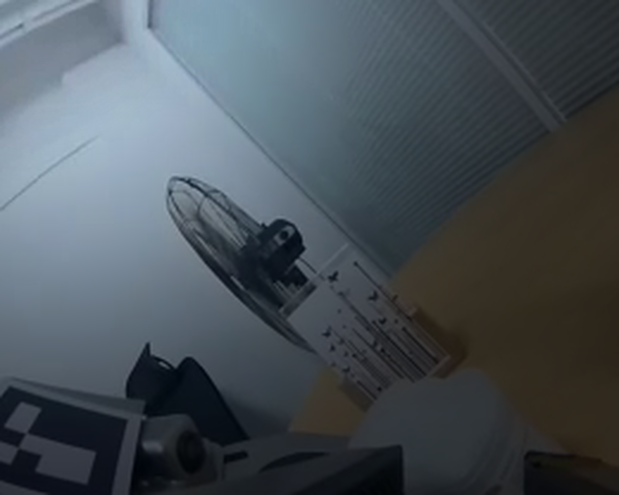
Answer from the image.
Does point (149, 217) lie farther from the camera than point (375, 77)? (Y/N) Y
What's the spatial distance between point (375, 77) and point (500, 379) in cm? 107.3 cm
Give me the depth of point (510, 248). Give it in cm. 38.0 cm
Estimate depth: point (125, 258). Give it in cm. 169.9 cm
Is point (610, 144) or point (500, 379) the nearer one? point (500, 379)
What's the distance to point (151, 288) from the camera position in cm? 166.2 cm
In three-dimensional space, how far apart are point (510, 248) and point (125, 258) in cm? 170.1 cm
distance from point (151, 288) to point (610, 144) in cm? 173.2 cm
